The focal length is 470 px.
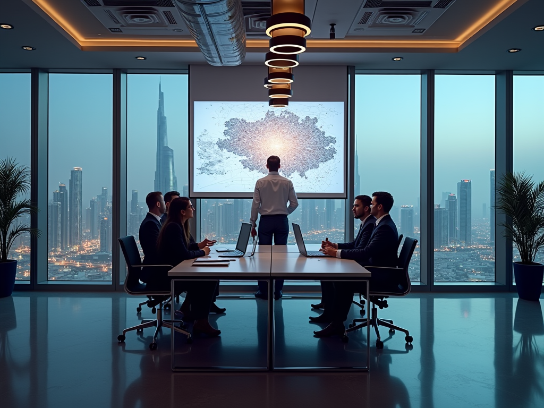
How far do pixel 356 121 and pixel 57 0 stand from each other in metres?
4.69

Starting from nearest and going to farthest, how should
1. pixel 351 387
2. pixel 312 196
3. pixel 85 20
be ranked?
1. pixel 351 387
2. pixel 85 20
3. pixel 312 196

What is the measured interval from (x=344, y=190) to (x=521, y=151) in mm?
3058

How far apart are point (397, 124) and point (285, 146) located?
1979 millimetres

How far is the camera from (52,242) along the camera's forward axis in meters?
7.89

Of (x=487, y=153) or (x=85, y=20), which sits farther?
(x=487, y=153)

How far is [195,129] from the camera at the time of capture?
7.61 meters

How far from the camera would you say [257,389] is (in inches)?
141

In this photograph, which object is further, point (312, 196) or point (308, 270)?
point (312, 196)

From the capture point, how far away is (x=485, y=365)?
163 inches

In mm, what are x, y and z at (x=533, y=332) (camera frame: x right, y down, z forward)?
(2909, 1432, 5230)

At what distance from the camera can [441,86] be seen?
789cm

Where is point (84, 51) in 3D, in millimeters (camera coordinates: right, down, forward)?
(-2671, -2173, 6691)

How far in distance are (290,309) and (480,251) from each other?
3757mm

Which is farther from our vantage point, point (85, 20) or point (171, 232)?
point (85, 20)

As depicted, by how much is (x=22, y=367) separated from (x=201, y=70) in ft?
16.6

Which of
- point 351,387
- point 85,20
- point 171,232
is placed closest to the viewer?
point 351,387

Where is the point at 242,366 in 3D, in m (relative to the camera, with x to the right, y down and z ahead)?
(-0.25, 1.40, 4.05)

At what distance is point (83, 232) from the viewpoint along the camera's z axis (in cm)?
784

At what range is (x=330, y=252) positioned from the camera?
4.85 meters

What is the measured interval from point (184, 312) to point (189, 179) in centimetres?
264

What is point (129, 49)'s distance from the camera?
6680 millimetres

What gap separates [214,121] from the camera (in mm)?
7602
